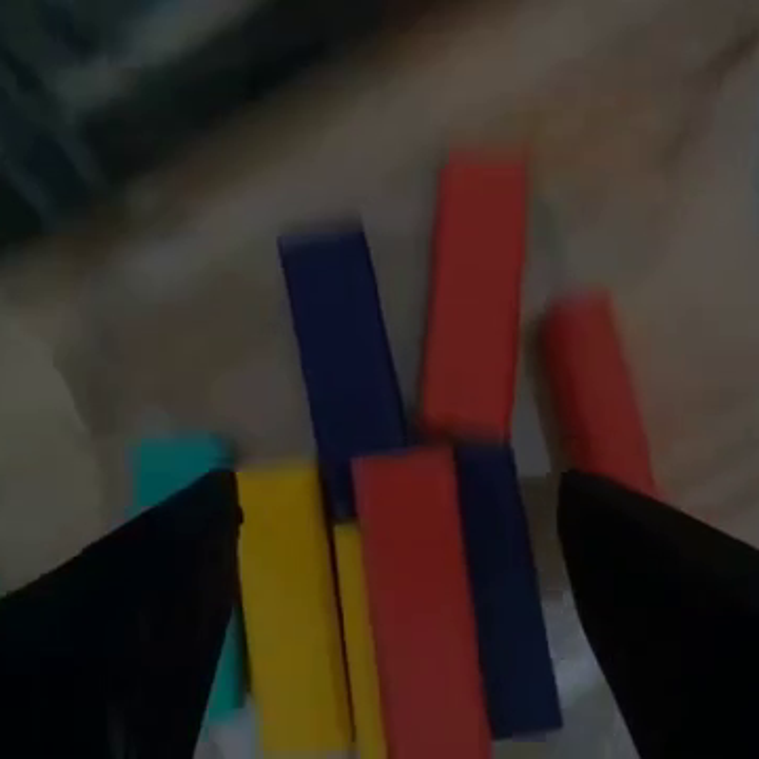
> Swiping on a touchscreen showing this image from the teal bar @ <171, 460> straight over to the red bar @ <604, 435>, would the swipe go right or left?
right
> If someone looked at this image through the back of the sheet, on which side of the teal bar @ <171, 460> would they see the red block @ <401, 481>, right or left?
left
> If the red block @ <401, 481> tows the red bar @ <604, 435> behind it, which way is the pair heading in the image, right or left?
left
